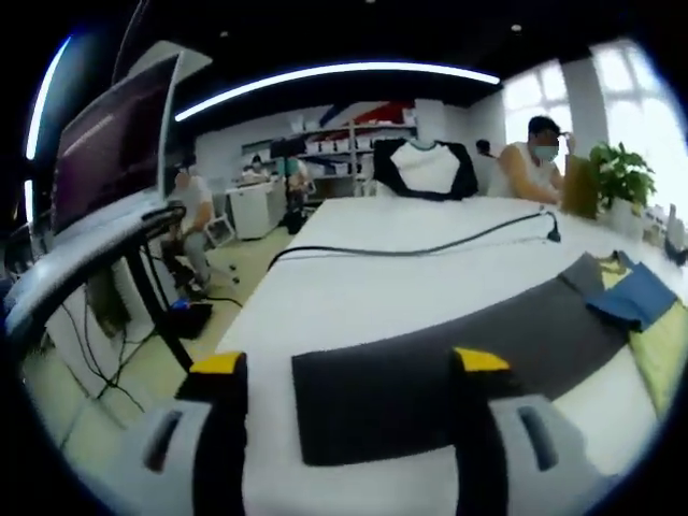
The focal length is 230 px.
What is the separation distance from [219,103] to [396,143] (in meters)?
4.980

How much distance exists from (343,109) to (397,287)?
534.0cm

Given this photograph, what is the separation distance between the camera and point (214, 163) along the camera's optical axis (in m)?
4.791

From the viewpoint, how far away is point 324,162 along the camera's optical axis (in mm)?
4729

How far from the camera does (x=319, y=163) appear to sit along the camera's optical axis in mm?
4749

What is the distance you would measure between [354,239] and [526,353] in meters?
0.322

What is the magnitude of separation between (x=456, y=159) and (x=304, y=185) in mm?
3391

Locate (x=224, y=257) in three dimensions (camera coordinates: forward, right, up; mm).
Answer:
(2518, -1596, -36)

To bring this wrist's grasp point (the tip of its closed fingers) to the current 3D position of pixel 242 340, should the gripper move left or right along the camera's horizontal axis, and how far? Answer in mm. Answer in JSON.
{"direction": "left", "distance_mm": 90}

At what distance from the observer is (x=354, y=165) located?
4.651 meters

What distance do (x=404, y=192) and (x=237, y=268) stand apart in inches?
78.02

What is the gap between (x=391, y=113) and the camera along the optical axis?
4.251 m

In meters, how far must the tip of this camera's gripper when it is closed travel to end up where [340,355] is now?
0.035

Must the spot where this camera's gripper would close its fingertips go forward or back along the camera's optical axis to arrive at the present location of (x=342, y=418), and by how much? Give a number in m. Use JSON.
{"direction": "back", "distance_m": 0.022}

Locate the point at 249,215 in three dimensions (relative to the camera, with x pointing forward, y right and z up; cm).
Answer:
(290.6, -141.5, 55.0)

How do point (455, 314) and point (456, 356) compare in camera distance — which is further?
point (455, 314)

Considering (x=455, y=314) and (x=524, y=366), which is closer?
(x=524, y=366)

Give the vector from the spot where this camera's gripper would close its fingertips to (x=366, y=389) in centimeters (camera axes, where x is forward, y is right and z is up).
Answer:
(-0.3, 1.2, -3.4)

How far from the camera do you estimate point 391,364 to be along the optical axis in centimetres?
13.9

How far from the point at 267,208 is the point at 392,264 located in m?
3.062

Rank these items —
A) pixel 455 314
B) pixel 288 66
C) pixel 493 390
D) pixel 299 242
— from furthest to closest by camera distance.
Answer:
pixel 288 66
pixel 299 242
pixel 455 314
pixel 493 390

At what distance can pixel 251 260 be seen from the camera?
2367mm

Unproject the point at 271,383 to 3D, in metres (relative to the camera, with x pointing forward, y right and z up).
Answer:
(0.127, -0.054, -0.087)

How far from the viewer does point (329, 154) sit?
4615mm

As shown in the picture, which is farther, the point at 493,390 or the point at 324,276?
the point at 324,276

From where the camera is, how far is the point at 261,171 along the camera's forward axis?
3756 millimetres

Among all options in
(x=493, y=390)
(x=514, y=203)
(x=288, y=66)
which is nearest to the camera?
(x=493, y=390)
